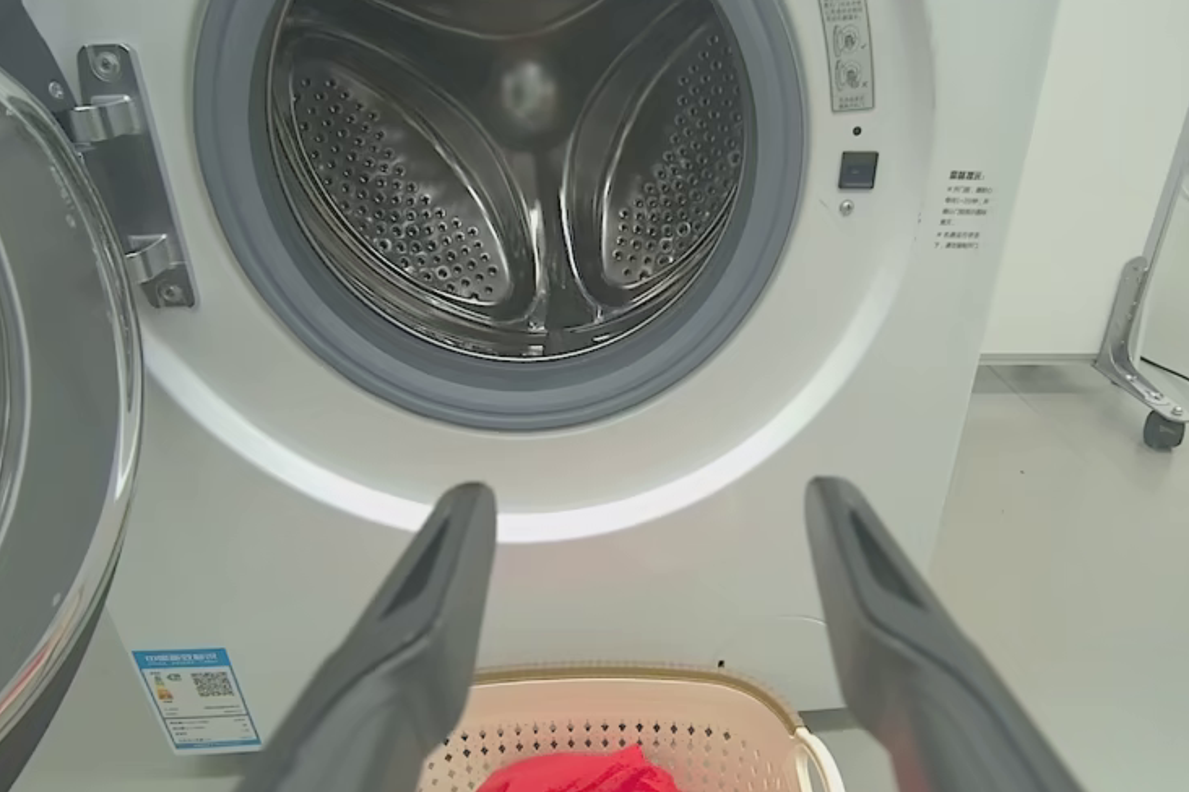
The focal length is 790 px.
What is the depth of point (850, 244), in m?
0.482
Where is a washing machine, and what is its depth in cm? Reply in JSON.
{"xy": [255, 163], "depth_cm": 44.4}
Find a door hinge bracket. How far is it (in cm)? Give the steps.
Pixel: (111, 122)
Opposite edges: (89, 46), (156, 305)
Apparent span = √((156 − 89)² + (305 − 46)²) = 268 px
True span ≈ 14.1 cm
Depth = focal length × true span ÷ apparent span = 790 × 14.1 ÷ 268 = 41.6 cm
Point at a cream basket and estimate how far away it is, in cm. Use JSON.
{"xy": [710, 726], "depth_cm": 55.9}
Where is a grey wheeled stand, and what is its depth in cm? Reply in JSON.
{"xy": [1115, 361], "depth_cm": 123.3}
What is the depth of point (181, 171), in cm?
43.7
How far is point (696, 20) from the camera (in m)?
0.467
